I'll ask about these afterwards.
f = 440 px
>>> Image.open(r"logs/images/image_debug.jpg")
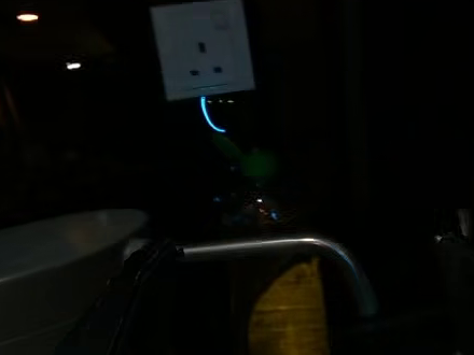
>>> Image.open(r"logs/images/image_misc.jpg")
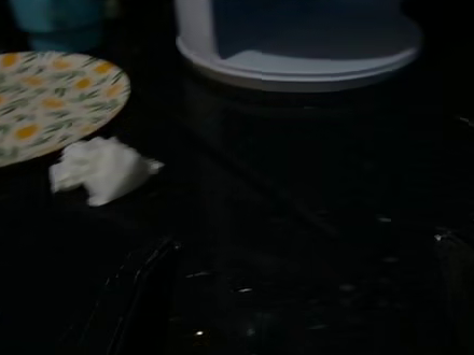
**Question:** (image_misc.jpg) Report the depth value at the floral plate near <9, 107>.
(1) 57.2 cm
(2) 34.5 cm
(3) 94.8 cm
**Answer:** (2)

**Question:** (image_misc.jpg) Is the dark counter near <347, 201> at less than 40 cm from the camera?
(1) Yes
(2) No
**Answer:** (1)

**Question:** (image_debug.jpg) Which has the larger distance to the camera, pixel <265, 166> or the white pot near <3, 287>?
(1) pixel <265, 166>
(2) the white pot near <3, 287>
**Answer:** (1)

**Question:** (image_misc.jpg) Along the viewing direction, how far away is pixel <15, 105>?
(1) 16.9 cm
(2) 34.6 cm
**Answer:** (2)

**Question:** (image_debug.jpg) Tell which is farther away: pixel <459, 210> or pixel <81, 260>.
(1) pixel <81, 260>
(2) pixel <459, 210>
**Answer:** (2)

